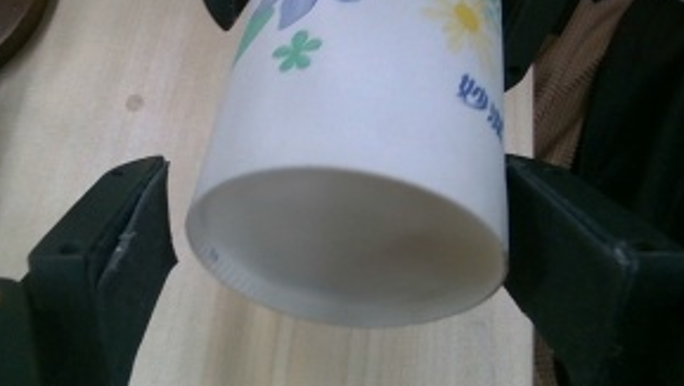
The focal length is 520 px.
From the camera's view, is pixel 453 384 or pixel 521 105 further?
pixel 521 105

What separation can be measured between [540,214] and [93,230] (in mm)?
67

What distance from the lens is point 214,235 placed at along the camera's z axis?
9.0 centimetres

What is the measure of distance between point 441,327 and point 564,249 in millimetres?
105

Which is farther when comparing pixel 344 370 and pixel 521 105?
pixel 521 105

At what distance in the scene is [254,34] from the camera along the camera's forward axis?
9.2 centimetres

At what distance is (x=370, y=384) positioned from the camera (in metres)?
0.169

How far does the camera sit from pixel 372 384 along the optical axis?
16.9 centimetres

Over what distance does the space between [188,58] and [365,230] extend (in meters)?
0.131

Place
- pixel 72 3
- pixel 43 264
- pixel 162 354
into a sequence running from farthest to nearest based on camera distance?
1. pixel 72 3
2. pixel 162 354
3. pixel 43 264

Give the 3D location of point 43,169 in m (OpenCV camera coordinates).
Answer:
(-0.101, -0.008, 0.163)

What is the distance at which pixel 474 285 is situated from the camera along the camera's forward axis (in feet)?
0.298

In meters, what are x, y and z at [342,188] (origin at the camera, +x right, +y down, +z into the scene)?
(0.000, -0.001, 0.074)

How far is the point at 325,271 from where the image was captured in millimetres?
95

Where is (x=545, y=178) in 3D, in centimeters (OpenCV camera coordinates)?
(3.2, -0.2, 8.7)

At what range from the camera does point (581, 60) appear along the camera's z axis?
11.78 inches

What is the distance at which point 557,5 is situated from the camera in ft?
0.365

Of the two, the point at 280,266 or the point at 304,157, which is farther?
the point at 280,266

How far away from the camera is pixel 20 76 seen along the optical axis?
16.8 centimetres

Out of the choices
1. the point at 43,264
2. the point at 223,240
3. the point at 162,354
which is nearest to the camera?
the point at 43,264

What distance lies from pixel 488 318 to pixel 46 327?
149 millimetres

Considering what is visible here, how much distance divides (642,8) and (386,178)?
31.2 cm
